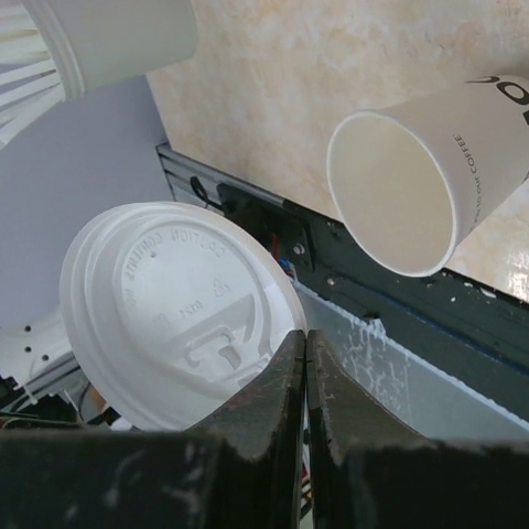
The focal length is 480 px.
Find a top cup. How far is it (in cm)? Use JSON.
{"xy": [428, 187], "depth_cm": 29.9}
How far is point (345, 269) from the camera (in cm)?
51.6
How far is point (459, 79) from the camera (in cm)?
30.1
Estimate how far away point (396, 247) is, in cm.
27.4
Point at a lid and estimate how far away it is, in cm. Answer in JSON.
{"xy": [181, 309], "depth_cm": 16.7}
